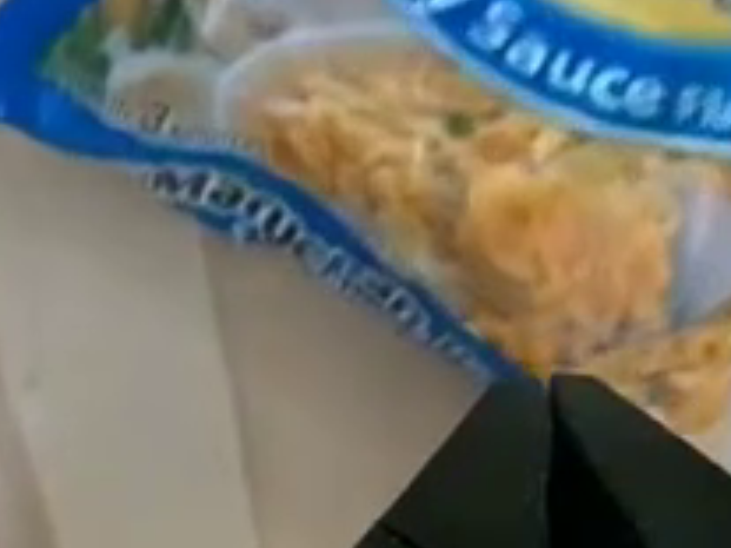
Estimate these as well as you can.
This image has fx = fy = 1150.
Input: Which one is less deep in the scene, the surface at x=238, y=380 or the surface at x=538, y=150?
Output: The surface at x=538, y=150
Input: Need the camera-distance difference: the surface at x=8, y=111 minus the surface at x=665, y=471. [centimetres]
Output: 9.9 centimetres
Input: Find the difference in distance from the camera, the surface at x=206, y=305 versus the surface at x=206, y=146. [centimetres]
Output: 2.8 centimetres
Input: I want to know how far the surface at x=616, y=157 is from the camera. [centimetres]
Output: 18.3 centimetres
